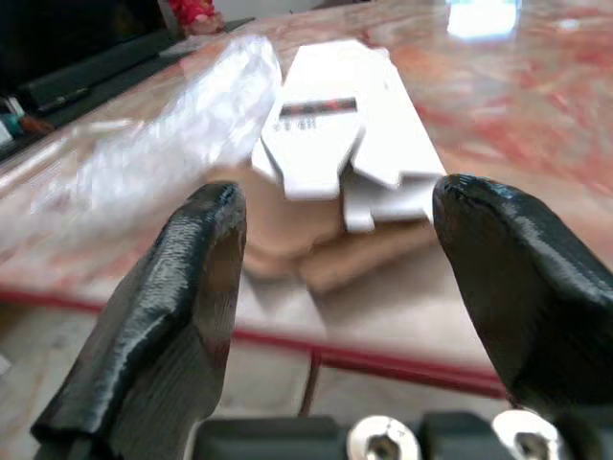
> Ranking point (348, 152) and point (21, 271) by distance from the camera, which comes out farther?
point (21, 271)
> quick check: point (296, 34) or point (569, 131) closer to cam?
point (569, 131)
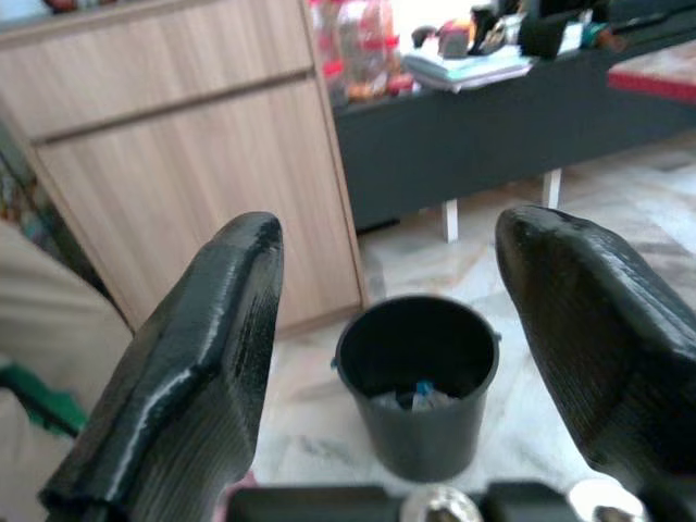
> quick check: point (274, 50) or point (551, 387) closer to cam?
point (551, 387)
